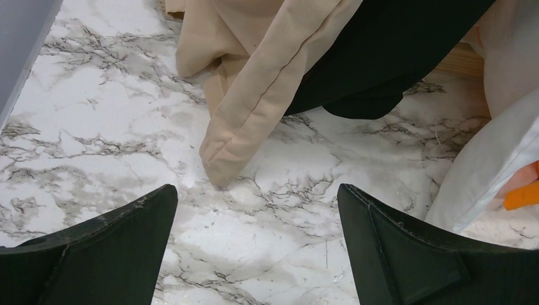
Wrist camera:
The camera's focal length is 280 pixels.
the white fabric seen at (500,150) from gripper fingertips: 19.4 centimetres
